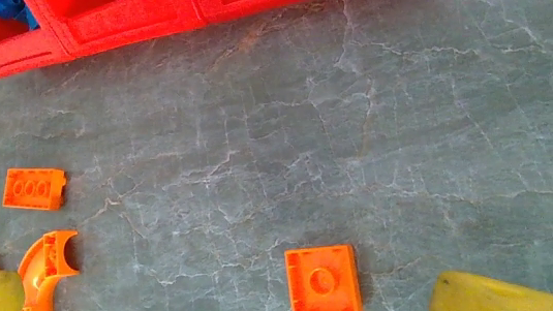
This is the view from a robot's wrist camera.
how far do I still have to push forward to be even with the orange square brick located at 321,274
7.7 cm.
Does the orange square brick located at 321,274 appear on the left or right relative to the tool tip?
Right.
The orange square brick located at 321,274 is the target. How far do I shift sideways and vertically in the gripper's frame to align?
Right by 4.5 cm; down by 7.1 cm.
